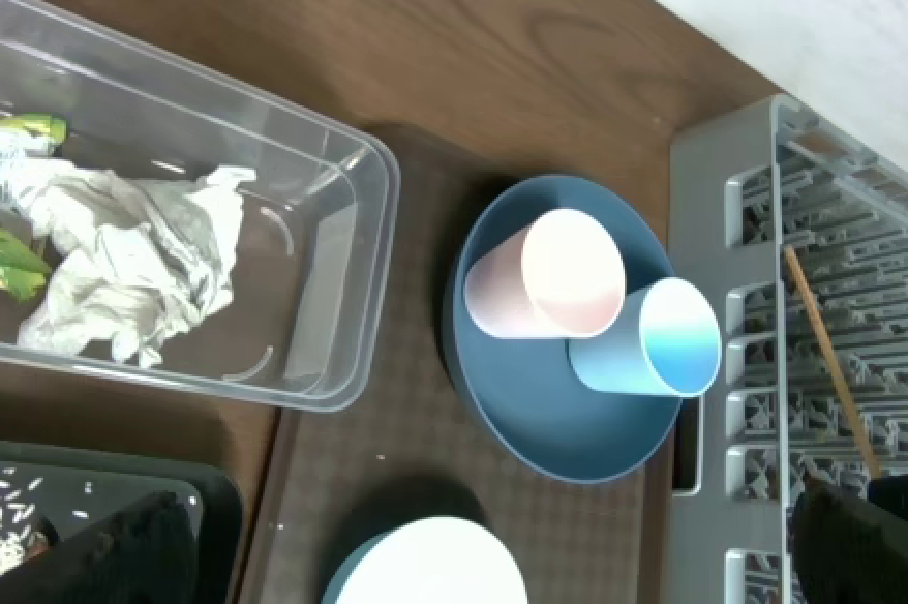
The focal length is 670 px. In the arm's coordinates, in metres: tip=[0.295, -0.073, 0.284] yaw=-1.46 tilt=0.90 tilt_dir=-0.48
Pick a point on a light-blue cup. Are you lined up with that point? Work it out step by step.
Light-blue cup: pixel (623, 365)
Spot straight below the gripper: (141, 472)
Error right in the image ≈ 0.261 m
Error up in the image ≈ 0.069 m
Image right, in the arm's axes = (cos(yaw), sin(yaw)) = (cos(-1.46), sin(-1.46)) = (0.111, -0.994)
Image up, in the arm's axes = (-sin(yaw), cos(yaw)) = (0.994, 0.111)
Move = error right × image right + error up × image up = 0.261 × (0.111, -0.994) + 0.069 × (0.994, 0.111) = (0.098, -0.252) m
Goal = tip + move = (0.295, -0.073) + (0.098, -0.252) = (0.393, -0.325) m
Distance to move = √(0.098² + (-0.252)²) = 0.270 m
Lined up (within 0.02 m)? 0.270 ≥ 0.02, so no
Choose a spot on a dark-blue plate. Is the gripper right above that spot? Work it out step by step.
Dark-blue plate: pixel (582, 433)
Spot straight below the gripper: (141, 472)
Error right in the image ≈ 0.274 m
Error up in the image ≈ 0.028 m
Image right, in the arm's axes = (cos(yaw), sin(yaw)) = (cos(-1.46), sin(-1.46)) = (0.111, -0.994)
Image up, in the arm's axes = (-sin(yaw), cos(yaw)) = (0.994, 0.111)
Move = error right × image right + error up × image up = 0.274 × (0.111, -0.994) + 0.028 × (0.994, 0.111) = (0.058, -0.269) m
Goal = tip + move = (0.295, -0.073) + (0.058, -0.269) = (0.353, -0.342) m
Distance to move = √(0.058² + (-0.269)²) = 0.275 m
Lined up (within 0.02 m)? 0.275 ≥ 0.02, so no
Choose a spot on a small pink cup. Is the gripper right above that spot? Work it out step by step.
Small pink cup: pixel (547, 284)
Spot straight below the gripper: (141, 472)
Error right in the image ≈ 0.184 m
Error up in the image ≈ 0.106 m
Image right, in the arm's axes = (cos(yaw), sin(yaw)) = (cos(-1.46), sin(-1.46)) = (0.111, -0.994)
Image up, in the arm's axes = (-sin(yaw), cos(yaw)) = (0.994, 0.111)
Move = error right × image right + error up × image up = 0.184 × (0.111, -0.994) + 0.106 × (0.994, 0.111) = (0.126, -0.171) m
Goal = tip + move = (0.295, -0.073) + (0.126, -0.171) = (0.421, -0.244) m
Distance to move = √(0.126² + (-0.171)²) = 0.212 m
Lined up (within 0.02 m)? 0.212 ≥ 0.02, so no
